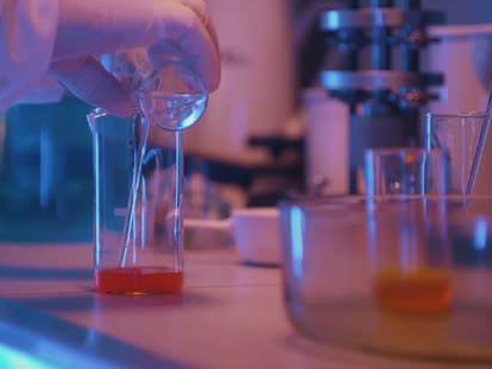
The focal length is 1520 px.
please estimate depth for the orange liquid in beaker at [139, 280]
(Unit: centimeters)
About 94.6 cm.
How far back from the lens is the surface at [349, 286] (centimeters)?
About 73.2 cm.
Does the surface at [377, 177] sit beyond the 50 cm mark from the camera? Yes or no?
Yes.
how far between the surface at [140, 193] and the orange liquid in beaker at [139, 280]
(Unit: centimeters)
About 6.0 cm.
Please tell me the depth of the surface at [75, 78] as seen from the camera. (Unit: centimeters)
About 99.1 cm.
